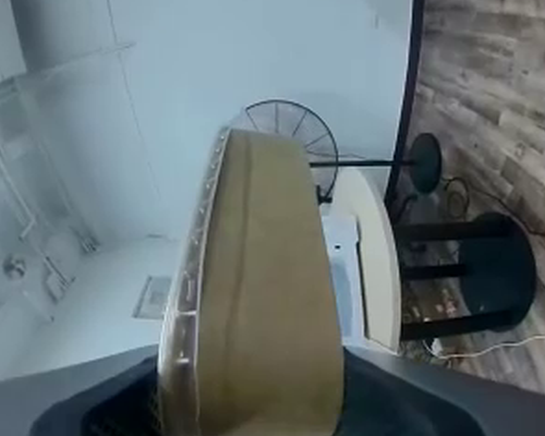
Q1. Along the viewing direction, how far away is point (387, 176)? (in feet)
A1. 7.6 feet.

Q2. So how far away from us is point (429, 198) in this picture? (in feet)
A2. 6.0 feet.

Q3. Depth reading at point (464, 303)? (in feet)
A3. 4.6 feet.

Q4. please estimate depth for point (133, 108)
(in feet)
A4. 6.3 feet.

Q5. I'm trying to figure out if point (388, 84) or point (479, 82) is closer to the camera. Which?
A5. Point (479, 82).

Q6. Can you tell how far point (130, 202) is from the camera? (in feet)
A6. 8.0 feet.

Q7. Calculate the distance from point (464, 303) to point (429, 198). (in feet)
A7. 2.5 feet.

